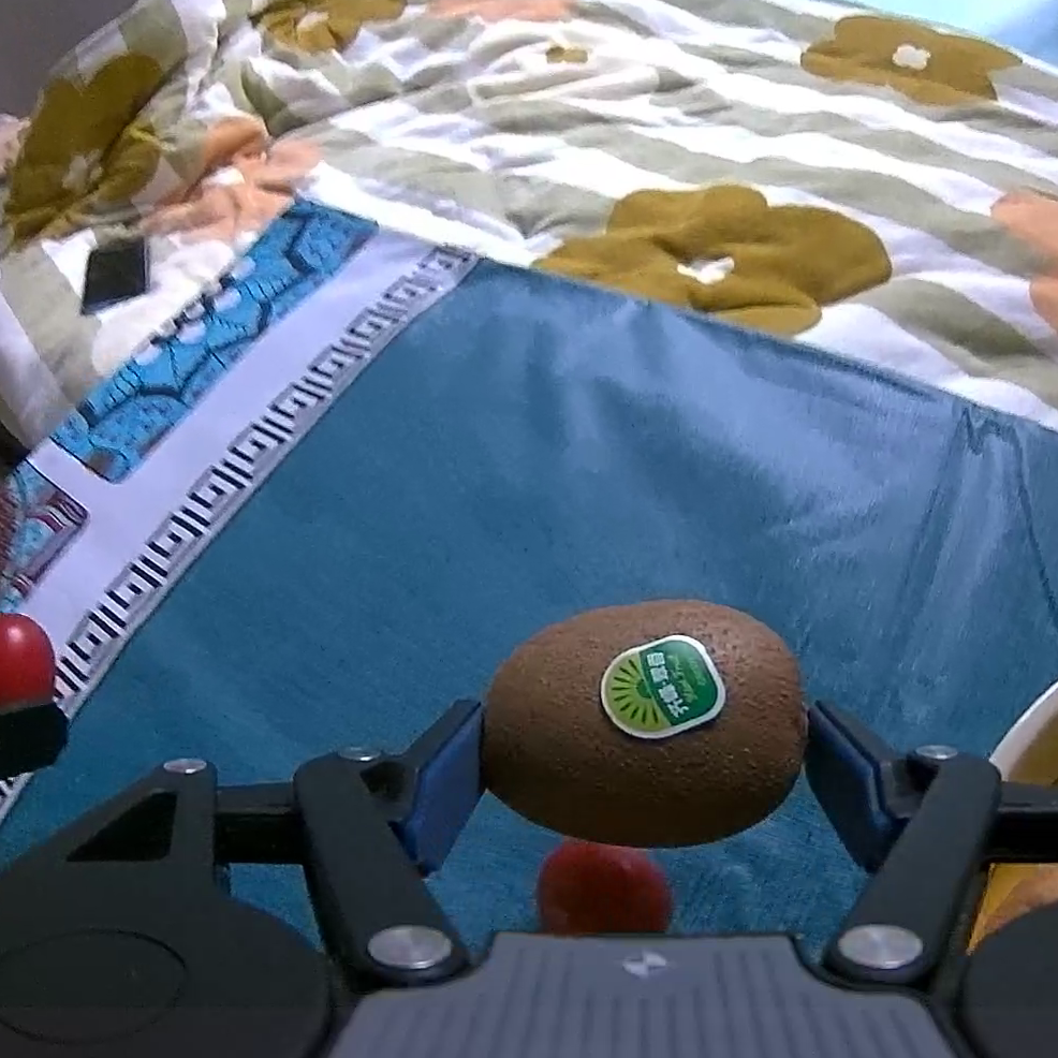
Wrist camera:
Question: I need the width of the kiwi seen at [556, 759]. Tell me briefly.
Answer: That'd be about 0.053 metres.

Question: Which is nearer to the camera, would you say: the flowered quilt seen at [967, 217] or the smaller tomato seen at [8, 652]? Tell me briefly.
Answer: The smaller tomato.

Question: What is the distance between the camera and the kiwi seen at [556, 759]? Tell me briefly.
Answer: Around 0.121 metres.

